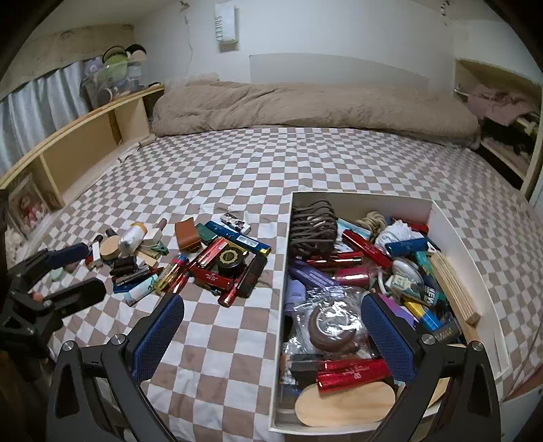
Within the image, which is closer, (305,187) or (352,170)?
(305,187)

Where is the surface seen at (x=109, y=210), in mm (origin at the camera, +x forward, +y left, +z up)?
(514, 520, 76)

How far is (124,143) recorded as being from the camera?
0.96 metres

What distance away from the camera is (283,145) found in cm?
75.3

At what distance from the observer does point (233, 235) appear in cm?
40.9

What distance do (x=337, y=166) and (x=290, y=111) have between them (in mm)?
487

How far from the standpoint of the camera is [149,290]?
323 millimetres

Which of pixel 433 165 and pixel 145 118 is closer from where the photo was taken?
pixel 433 165

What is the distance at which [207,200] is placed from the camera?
1.714 ft

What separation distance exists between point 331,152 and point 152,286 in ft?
2.22

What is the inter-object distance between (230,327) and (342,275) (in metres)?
0.17

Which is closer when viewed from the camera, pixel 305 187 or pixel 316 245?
pixel 316 245

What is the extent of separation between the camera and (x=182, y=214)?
0.49m

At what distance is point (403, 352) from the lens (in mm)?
61

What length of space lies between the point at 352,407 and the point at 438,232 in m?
0.30

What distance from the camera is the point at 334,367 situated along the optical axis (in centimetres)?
15.7

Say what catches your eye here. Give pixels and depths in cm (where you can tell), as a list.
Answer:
- white cardboard box [284,265]
- wrapped brown tape roll [334,328]: 16.9 cm

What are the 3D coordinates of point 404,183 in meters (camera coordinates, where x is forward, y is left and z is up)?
(0.529, -0.393, 0.153)
